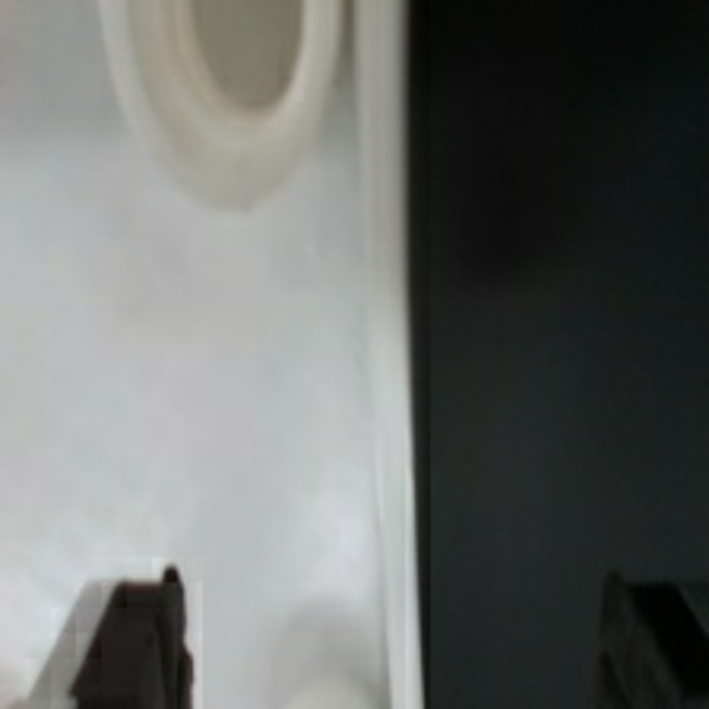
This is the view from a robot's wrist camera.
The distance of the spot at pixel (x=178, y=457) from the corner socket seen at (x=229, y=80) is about 2.2 inches.
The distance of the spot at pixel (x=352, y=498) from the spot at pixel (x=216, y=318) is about 1.8 inches.
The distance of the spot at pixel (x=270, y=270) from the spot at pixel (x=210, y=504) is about 1.6 inches.
